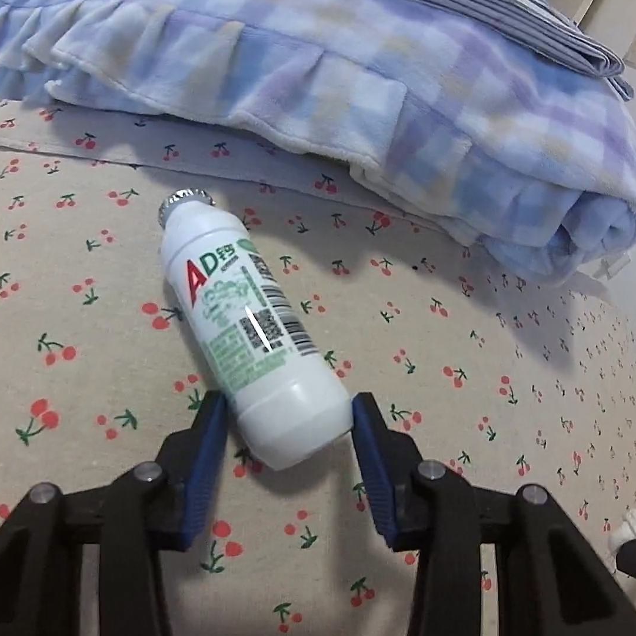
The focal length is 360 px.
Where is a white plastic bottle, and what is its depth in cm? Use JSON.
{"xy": [291, 405], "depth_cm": 10.3}
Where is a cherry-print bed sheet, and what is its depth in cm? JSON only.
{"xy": [13, 342], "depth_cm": 11.0}
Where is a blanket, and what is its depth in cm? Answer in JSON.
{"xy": [516, 150], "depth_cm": 15.7}
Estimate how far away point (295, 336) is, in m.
0.116
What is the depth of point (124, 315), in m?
0.135
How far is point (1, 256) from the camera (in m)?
0.125
